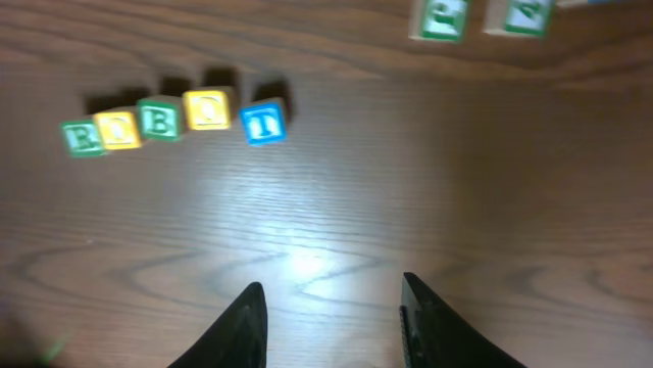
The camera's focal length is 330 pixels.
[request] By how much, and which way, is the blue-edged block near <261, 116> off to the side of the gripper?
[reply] 4.9 centimeters left
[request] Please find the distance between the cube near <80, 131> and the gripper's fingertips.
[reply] 27.3 centimeters
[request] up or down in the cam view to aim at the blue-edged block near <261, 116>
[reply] up
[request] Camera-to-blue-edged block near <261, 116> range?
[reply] 25.9 centimeters
